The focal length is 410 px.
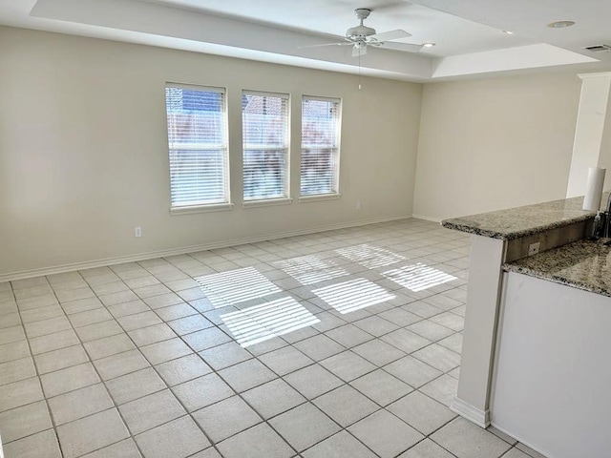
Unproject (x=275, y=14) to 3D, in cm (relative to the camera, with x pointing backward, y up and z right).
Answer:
(-415, 217, -30)

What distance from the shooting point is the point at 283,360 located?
280cm

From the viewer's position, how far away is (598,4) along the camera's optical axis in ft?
8.55

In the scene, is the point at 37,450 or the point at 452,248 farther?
the point at 452,248

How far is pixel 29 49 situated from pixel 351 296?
386 centimetres

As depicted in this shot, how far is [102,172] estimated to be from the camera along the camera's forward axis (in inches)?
176

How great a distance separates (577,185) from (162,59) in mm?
5400

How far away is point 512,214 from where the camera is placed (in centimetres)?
246

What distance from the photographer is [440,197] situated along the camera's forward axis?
7.30 meters

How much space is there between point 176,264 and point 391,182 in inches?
164

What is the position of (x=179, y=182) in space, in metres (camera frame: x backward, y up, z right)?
(-5.05, 0.57, -1.56)

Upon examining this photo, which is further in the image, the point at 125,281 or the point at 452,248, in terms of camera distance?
the point at 452,248

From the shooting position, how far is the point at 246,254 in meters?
5.22

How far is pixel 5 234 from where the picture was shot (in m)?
4.04

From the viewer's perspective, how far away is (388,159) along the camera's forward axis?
7152mm

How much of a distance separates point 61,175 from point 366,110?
4450 mm

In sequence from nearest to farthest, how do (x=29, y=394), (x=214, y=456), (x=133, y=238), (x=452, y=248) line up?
1. (x=214, y=456)
2. (x=29, y=394)
3. (x=133, y=238)
4. (x=452, y=248)

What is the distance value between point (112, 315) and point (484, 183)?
226 inches

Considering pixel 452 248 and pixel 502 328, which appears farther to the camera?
pixel 452 248

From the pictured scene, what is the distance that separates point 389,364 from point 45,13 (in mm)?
3913

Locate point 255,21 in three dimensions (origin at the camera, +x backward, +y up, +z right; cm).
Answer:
(-442, 224, -54)

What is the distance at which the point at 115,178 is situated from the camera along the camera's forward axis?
456 cm

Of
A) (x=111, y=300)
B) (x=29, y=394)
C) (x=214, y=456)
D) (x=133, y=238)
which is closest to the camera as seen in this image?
(x=214, y=456)
